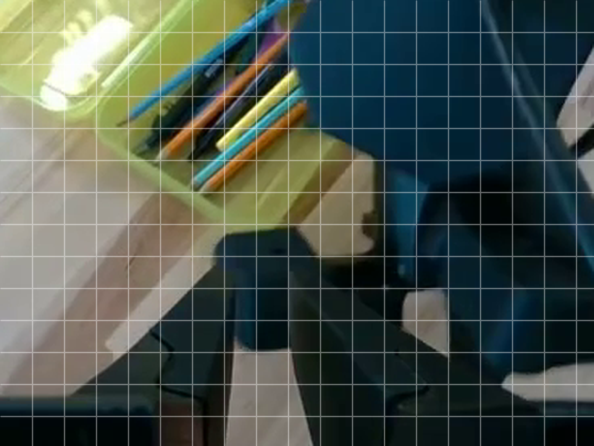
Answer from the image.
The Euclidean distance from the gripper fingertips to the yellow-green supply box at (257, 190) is 236 mm.
